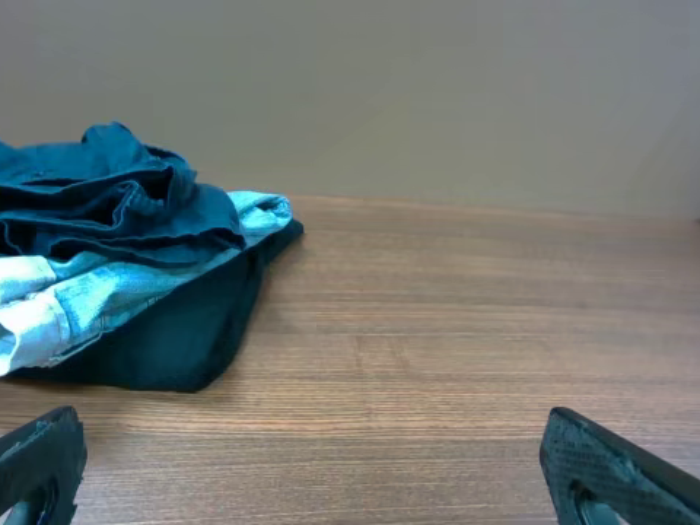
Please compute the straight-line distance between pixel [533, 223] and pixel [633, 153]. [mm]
Roughly 168 mm in a straight line.
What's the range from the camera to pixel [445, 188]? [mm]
Somewhere near 649 mm.
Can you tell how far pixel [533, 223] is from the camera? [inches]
25.1 in, roughly.
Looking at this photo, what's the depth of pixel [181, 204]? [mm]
Approximately 337 mm.
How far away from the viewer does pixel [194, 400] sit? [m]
Looks like 0.310 m.
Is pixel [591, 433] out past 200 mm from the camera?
No
